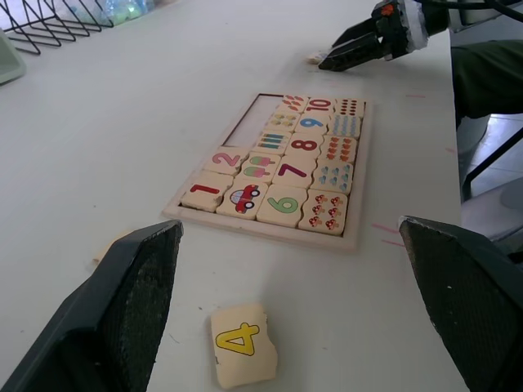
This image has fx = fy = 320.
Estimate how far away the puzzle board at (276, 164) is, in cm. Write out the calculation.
True size: about 12.6 cm
Edges: (208, 154), (364, 177)
Apparent size = sqrt((364 - 208)^2 + (177 - 154)^2) = 158 px
Depth = focal length * true size / apparent size = 320 * 12.6 / 158 = 25.5 cm
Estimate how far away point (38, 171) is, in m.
0.271
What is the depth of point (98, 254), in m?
0.201
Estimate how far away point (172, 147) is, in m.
0.288
